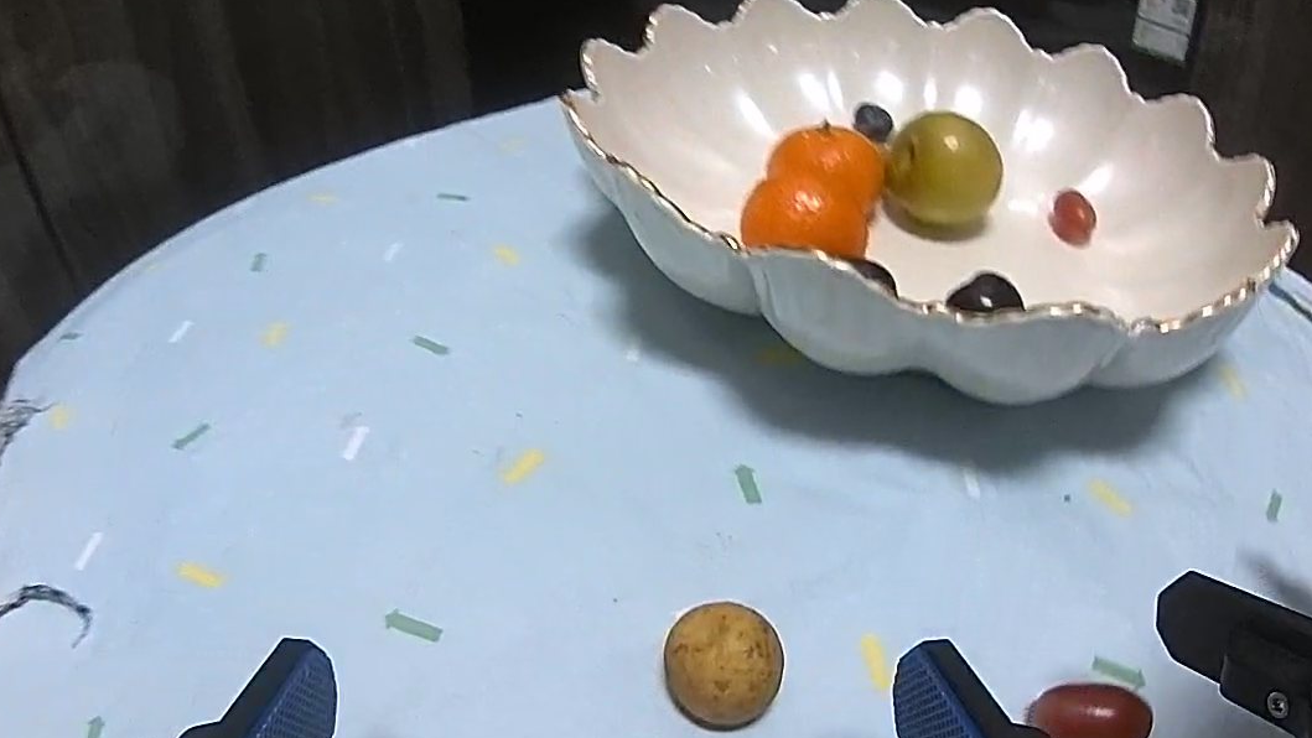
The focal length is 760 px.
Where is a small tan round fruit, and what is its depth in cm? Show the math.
Position in the image: (722, 655)
Opposite edges: (664, 665), (783, 665)
Apparent span = 783 - 664 = 119 px
Real span ≈ 2.5 cm
Distance from the camera = focal length × real span / apparent span = 760 × 2.5 / 119 = 16.0 cm
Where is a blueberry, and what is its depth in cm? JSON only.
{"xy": [984, 291], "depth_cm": 21.7}
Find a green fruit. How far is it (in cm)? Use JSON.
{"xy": [943, 164], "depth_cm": 25.4}
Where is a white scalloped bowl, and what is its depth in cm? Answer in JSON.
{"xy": [674, 124], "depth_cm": 30.7}
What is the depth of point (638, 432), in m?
0.224
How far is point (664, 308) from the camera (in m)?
0.266
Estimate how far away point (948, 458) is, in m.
0.207
